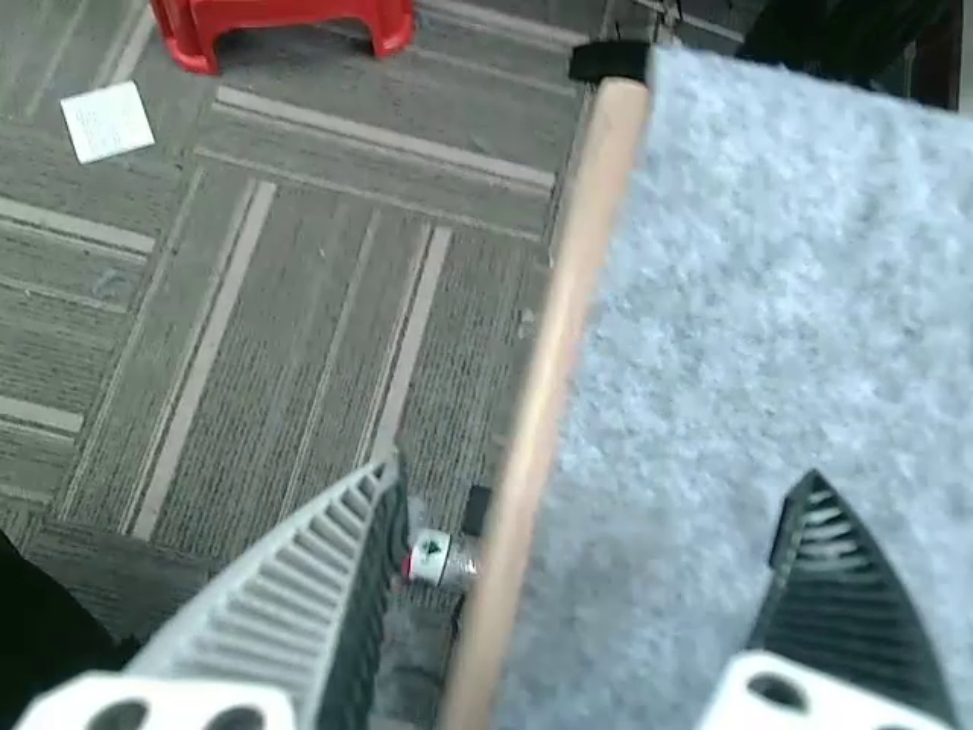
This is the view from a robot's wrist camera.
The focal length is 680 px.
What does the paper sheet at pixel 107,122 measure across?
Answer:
approximately 10.5 cm
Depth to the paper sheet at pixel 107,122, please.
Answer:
approximately 94.2 cm
